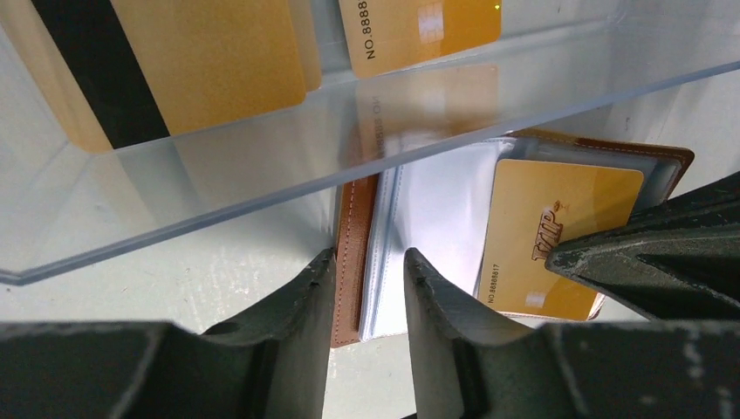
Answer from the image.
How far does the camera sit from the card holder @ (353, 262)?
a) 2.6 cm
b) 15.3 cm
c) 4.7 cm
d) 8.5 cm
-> b
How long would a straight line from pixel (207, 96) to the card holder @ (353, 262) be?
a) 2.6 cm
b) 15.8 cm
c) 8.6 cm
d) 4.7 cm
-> c
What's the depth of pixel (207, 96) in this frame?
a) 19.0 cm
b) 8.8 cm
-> b
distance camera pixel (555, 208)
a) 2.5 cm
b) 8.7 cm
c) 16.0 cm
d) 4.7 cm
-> c
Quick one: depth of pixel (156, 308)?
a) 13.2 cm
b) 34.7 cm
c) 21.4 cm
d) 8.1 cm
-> a
